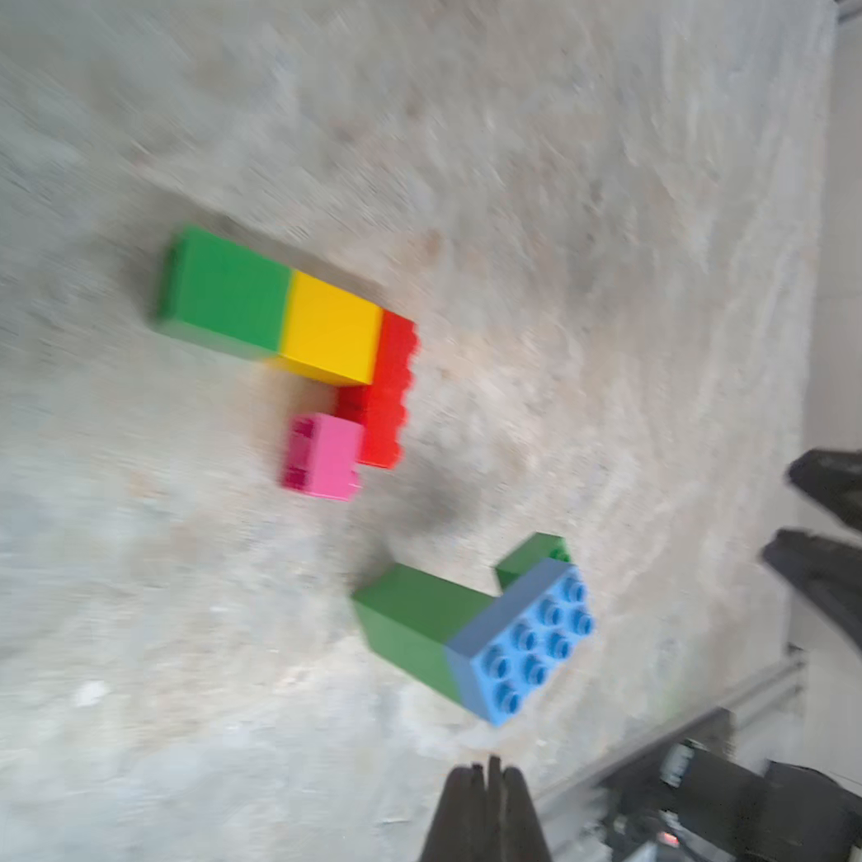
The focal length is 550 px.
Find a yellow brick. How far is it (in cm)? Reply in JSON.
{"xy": [334, 321], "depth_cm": 22.3}
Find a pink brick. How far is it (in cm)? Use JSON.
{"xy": [323, 438], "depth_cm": 22.5}
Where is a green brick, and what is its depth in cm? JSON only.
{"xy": [224, 303], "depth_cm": 19.6}
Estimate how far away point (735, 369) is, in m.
0.517
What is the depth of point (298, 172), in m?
0.235
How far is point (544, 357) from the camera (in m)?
0.342
